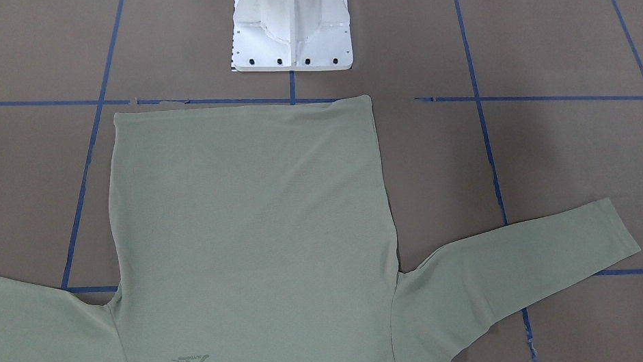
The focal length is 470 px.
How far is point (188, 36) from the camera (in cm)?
106.3
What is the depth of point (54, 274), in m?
0.82
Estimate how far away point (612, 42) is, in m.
1.12
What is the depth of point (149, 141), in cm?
93.4
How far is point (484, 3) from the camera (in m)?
1.14
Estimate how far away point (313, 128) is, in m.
0.96
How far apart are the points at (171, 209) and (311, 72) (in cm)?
42.1
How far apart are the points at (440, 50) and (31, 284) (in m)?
0.95
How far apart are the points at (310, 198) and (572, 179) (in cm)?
53.2
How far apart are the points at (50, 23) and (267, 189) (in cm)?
65.8
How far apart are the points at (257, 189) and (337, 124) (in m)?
0.22
